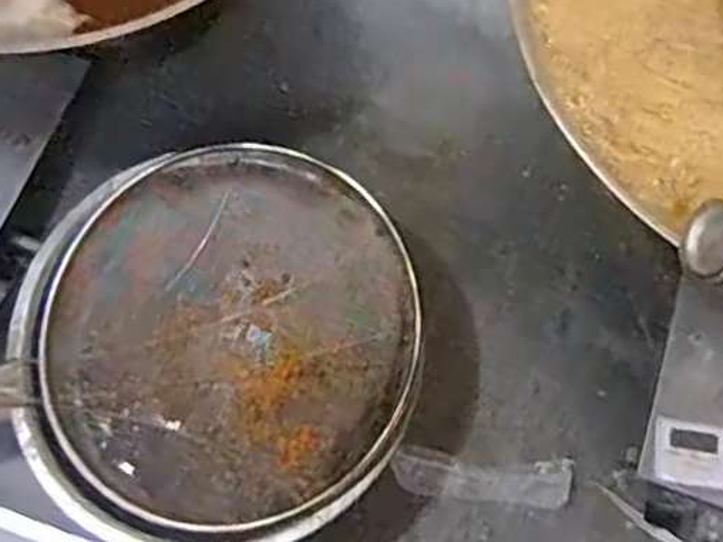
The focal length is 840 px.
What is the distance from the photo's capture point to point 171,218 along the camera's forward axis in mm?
747

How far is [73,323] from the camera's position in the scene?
2.426ft

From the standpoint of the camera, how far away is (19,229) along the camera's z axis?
2.749 feet

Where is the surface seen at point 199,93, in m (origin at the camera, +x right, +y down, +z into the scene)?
(-0.171, -0.189, 0.880)

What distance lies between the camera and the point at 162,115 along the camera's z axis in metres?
0.871

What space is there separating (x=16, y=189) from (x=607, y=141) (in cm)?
55.1

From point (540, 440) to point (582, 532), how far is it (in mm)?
87

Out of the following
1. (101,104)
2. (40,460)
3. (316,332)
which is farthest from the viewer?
(101,104)

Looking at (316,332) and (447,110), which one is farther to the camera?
(447,110)

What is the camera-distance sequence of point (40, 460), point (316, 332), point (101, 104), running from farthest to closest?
point (101, 104), point (316, 332), point (40, 460)

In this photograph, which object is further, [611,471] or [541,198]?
[541,198]

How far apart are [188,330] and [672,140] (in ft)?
1.435

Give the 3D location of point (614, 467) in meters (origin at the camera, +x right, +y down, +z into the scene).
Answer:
(0.238, 0.183, 0.810)

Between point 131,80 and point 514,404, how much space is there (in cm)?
50.0

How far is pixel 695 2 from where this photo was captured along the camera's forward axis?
628 mm

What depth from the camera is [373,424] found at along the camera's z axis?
70.2 cm

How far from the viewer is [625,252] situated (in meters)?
0.859

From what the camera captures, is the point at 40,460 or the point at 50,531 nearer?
the point at 40,460

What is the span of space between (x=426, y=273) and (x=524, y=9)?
0.316 m

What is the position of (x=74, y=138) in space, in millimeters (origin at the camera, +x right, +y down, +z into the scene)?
(-289, -134, 843)

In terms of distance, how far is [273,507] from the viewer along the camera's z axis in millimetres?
694

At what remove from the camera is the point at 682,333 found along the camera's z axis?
0.766m

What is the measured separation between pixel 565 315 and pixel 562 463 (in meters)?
0.146
